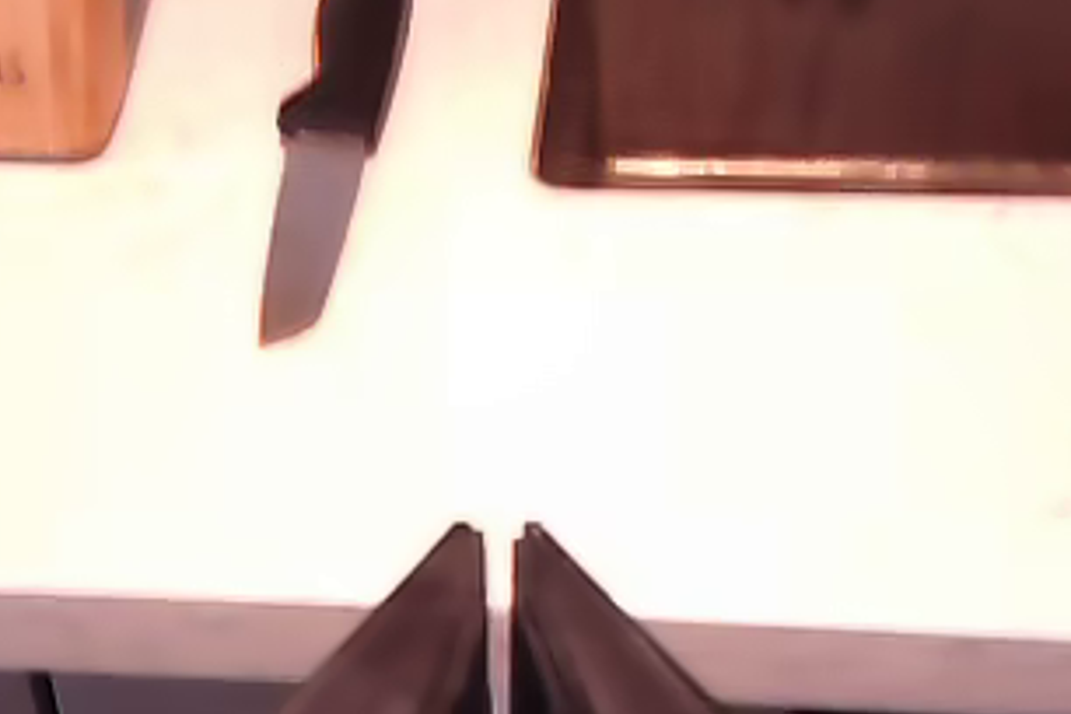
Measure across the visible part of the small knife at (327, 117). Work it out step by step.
Physical size ≈ 2.5 cm
Endpoints: (282, 102), (378, 134)
Size in the image = √((378 - 282)² + (134 - 102)²) = 101 px
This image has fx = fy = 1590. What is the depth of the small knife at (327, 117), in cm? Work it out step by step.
Depth = focal length · physical size / size in the image = 1590 · 2.5 / 101 = 39.4 cm
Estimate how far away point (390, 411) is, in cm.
28.8
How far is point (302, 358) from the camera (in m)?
0.303
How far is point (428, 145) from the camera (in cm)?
37.5
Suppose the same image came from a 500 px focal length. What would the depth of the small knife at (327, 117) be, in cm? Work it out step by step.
Depth = focal length · physical size / size in the image = 500 · 2.5 / 101 = 12.4 cm
